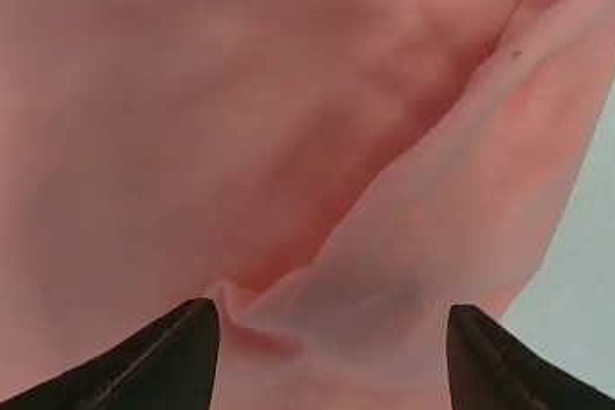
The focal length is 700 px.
<question>am i left of the pink cloth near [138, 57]
Yes or no?</question>
<answer>no</answer>
<question>remaining fingertip advance to the pink cloth?</question>
<answer>57 mm.</answer>
